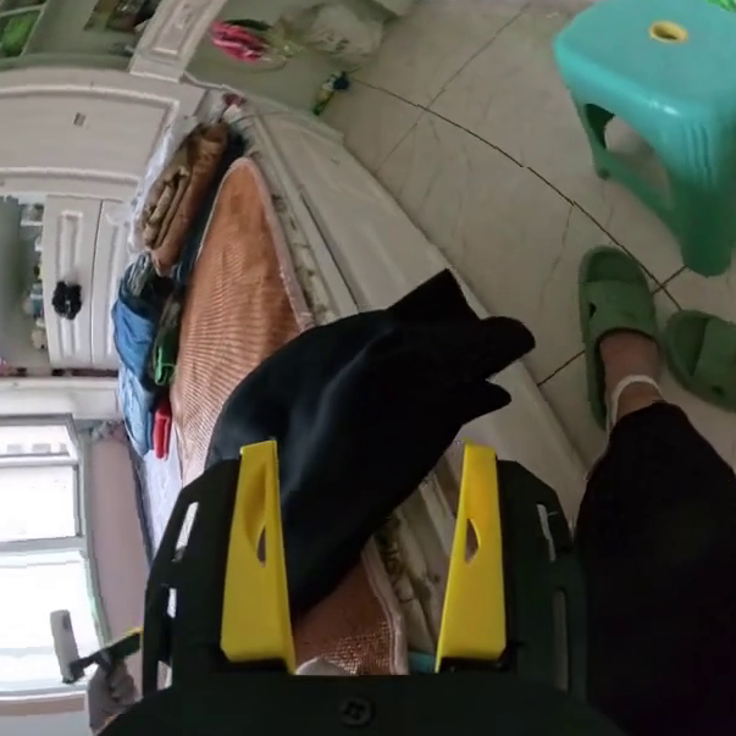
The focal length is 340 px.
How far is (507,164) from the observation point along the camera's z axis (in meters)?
0.76

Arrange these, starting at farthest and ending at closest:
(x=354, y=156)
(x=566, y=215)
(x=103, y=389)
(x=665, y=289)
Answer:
(x=103, y=389), (x=354, y=156), (x=566, y=215), (x=665, y=289)

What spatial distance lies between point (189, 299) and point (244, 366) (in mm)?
536

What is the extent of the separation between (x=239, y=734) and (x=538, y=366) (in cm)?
71.3

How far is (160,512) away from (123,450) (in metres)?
1.19

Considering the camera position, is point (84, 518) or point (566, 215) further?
point (84, 518)

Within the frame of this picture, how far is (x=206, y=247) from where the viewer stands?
73.3 cm

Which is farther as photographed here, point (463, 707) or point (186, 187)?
point (186, 187)

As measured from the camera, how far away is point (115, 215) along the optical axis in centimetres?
117.8

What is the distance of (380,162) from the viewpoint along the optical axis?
3.763ft

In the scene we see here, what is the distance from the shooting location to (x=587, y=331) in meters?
0.53

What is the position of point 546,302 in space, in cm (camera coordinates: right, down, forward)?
(35.9, -14.8, 65.0)

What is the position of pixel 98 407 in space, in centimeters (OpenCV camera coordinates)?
(-172.4, 15.2, 180.3)

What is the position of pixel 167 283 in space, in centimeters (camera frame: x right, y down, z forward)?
(-53.7, -25.0, 84.7)

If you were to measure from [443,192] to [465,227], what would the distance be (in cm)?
15.9

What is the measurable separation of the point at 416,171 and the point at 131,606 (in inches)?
99.76

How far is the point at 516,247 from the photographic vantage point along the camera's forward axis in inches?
28.27

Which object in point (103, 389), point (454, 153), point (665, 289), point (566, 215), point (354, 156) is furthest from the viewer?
point (103, 389)

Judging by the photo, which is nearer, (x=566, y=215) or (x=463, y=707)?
(x=463, y=707)

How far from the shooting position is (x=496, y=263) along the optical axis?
0.75 m

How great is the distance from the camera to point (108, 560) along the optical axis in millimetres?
1513

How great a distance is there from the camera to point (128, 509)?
180.9cm

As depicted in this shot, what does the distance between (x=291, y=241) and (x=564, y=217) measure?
23.16 inches
